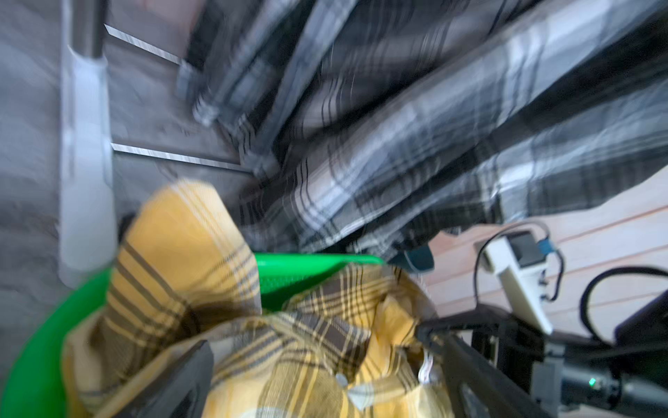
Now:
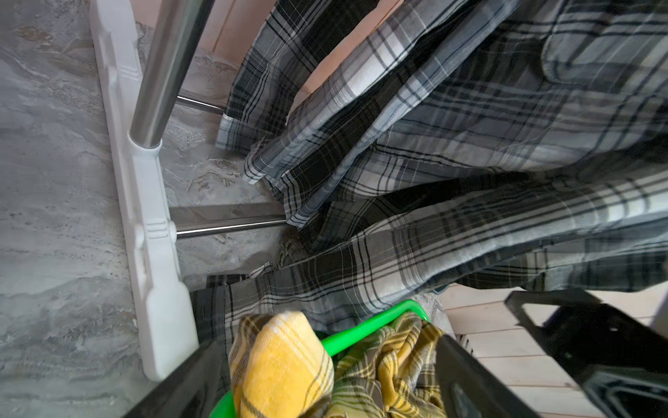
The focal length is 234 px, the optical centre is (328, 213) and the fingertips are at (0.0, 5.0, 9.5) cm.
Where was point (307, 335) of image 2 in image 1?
[218, 211]
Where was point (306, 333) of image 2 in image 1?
[216, 209]
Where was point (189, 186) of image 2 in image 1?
[143, 126]
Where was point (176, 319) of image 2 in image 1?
[93, 215]
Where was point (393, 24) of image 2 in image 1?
out of view
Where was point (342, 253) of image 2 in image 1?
[288, 181]
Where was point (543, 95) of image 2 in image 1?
out of view
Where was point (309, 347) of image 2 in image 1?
[218, 223]
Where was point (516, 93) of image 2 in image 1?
out of view
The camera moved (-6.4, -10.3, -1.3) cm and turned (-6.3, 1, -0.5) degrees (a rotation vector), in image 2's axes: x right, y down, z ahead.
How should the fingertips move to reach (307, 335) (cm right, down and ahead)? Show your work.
Same point in image 1: (218, 211)
Lens distortion: small
With the camera's turn undone = (218, 211) rotated by (6.3, -1, 0.5) degrees = (212, 184)
Parallax in y = 184 - 335 = -151 px
Pixels from centre = 184 - 213 = -29 px
Depth = (focal length * move down - pixels from centre * move ahead) / parallax = (234 * (-10.3) - (-29) * (-1.3)) / (-151) = (-2410.2 - 37.7) / (-151) = -2447.9 / (-151) = 16.2 cm
Right of the camera ~ -1.4 cm
Down from the camera ~ 7.8 cm
From the fingertips = (right, down, depth) - fingertips = (-1.4, 7.8, 16.2) - (0.0, 5.0, 9.5) = (-1.4, 2.8, 6.7) cm
Between the fingers? no
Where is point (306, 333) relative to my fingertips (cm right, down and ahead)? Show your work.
Same point in image 1: (216, 209)
Lens distortion: small
With the camera's turn undone = (216, 209) rotated by (6.3, -1, 0.5) degrees = (210, 182)
Parallax in y = 182 - 333 = -151 px
Pixels from centre = 182 - 213 = -31 px
Depth = (focal length * move down - pixels from centre * move ahead) / parallax = (234 * (-10.3) - (-31) * (-1.3)) / (-151) = (-2410.2 - 40.3) / (-151) = -2450.5 / (-151) = 16.2 cm
Right of the camera ~ -1.5 cm
Down from the camera ~ 7.8 cm
From the fingertips = (right, down, depth) - fingertips = (-1.5, 7.8, 16.2) - (0.0, 5.0, 9.5) = (-1.5, 2.8, 6.7) cm
Between the fingers? no
